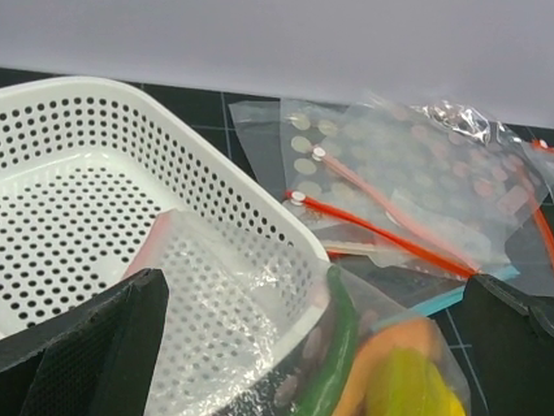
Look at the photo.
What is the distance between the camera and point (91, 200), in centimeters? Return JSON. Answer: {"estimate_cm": 52.7}
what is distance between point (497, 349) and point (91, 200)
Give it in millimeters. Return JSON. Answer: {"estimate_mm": 474}
